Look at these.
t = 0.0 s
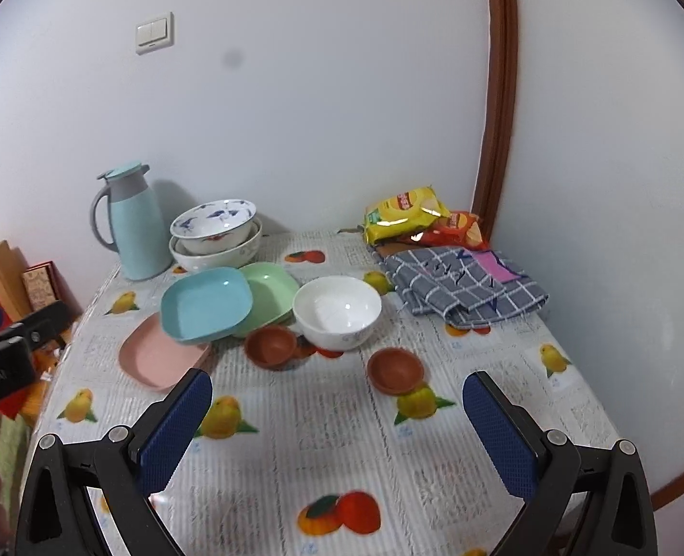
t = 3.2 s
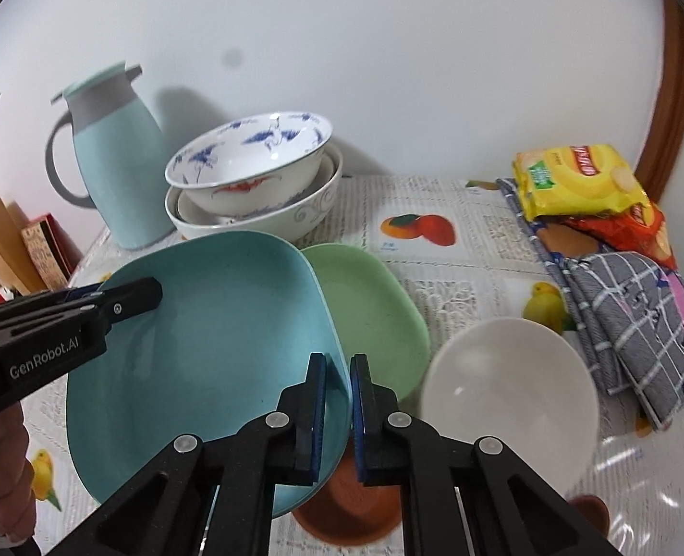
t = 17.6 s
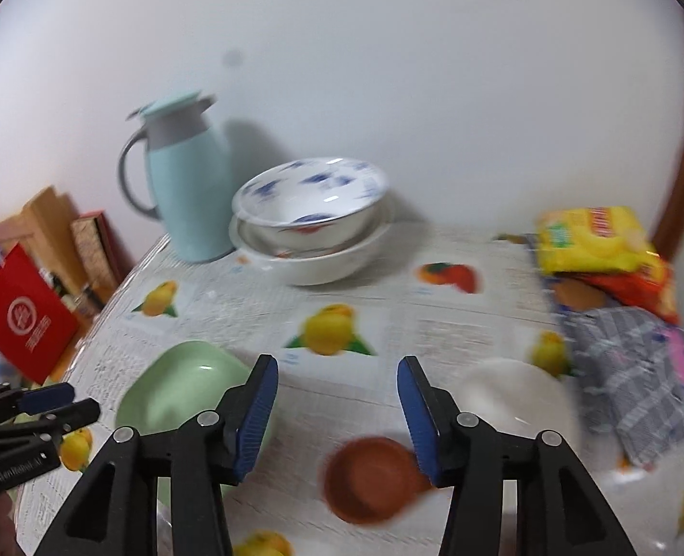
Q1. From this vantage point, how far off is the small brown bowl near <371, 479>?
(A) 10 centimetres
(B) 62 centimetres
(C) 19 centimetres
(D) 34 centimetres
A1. (C) 19 centimetres

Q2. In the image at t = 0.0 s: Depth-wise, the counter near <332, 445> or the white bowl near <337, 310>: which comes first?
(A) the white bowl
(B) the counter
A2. (B) the counter

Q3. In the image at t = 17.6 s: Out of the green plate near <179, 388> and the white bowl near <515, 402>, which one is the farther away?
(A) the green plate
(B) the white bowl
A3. (A) the green plate

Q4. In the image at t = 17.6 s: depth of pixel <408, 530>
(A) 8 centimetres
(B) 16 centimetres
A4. (B) 16 centimetres

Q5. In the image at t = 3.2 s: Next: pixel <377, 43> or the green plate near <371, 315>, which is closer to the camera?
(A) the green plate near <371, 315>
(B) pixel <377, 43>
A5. (A) the green plate near <371, 315>

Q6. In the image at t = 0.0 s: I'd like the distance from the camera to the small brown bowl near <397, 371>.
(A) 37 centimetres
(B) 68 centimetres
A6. (A) 37 centimetres

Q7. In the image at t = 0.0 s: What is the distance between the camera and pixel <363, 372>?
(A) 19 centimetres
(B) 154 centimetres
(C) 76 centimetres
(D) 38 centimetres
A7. (D) 38 centimetres

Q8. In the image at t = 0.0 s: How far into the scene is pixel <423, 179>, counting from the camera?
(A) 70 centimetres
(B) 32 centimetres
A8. (A) 70 centimetres

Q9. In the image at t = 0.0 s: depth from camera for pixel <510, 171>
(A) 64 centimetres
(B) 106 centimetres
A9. (A) 64 centimetres

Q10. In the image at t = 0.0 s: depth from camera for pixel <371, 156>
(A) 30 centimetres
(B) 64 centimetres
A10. (B) 64 centimetres

